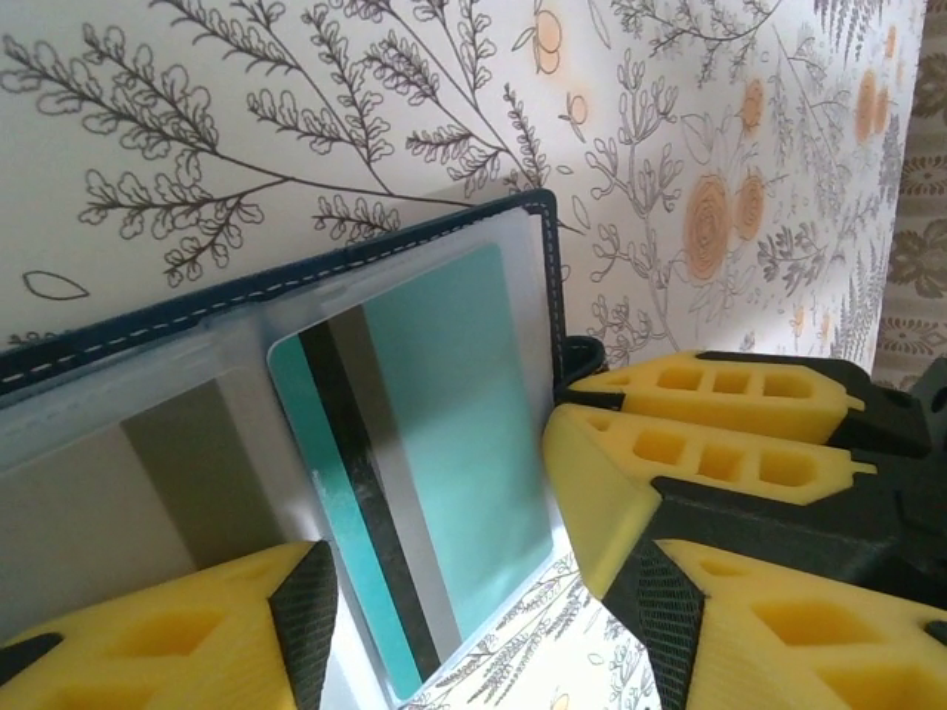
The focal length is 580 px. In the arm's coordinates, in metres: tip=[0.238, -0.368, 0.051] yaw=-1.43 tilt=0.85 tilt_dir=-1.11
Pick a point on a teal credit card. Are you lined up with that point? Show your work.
Teal credit card: pixel (403, 391)
Spot straight below the gripper: (395, 519)
Error right in the picture ~ 0.003 m
Error up in the picture ~ 0.025 m
Picture right, in the arm's axes = (cos(yaw), sin(yaw)) = (cos(-1.43), sin(-1.43)) = (0.140, -0.990)
Picture up, in the arm's axes = (-sin(yaw), cos(yaw)) = (0.990, 0.140)
Move = error right * picture right + error up * picture up = 0.003 * (0.140, -0.990) + 0.025 * (0.990, 0.140) = (0.025, 0.001) m
Target = tip + move = (0.238, -0.368) + (0.025, 0.001) = (0.263, -0.367) m
Length of the move = sqrt(0.025**2 + 0.001**2) = 0.025 m
Lined up (within 0.02 m)? 0.025 >= 0.02, so no
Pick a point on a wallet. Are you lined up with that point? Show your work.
Wallet: pixel (352, 395)
Spot straight below the gripper: (395, 519)
Error right in the picture ~ -0.007 m
Error up in the picture ~ 0.026 m
Picture right, in the arm's axes = (cos(yaw), sin(yaw)) = (cos(-1.43), sin(-1.43)) = (0.140, -0.990)
Picture up, in the arm's axes = (-sin(yaw), cos(yaw)) = (0.990, 0.140)
Move = error right * picture right + error up * picture up = -0.007 * (0.140, -0.990) + 0.026 * (0.990, 0.140) = (0.025, 0.011) m
Target = tip + move = (0.238, -0.368) + (0.025, 0.011) = (0.263, -0.357) m
Length of the move = sqrt(0.025**2 + 0.011**2) = 0.027 m
Lined up (within 0.02 m)? 0.027 >= 0.02, so no
